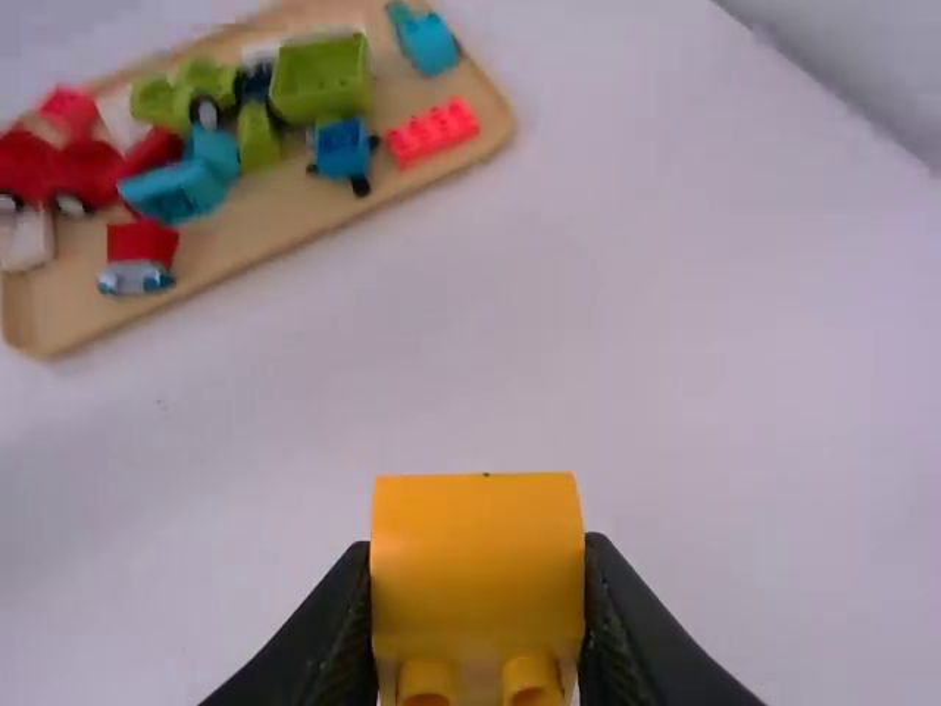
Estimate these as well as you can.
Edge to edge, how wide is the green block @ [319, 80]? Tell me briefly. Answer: 7.0 centimetres or so.
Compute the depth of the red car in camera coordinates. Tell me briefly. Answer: Around 41.9 centimetres.
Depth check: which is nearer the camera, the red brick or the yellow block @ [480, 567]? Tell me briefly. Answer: Looks like the yellow block.
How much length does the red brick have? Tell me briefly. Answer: About 6.6 centimetres, I think.
